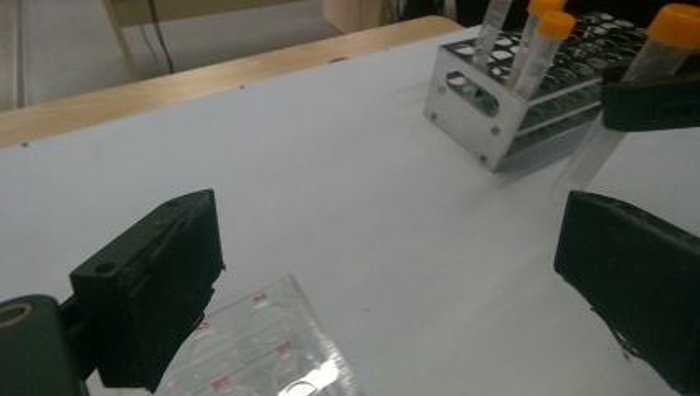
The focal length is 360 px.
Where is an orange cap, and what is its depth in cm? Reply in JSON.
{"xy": [557, 22], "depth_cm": 23.4}
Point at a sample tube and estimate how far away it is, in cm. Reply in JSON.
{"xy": [672, 43], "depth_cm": 15.0}
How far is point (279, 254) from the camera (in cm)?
24.9
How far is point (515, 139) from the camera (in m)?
0.308
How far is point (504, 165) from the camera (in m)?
0.326
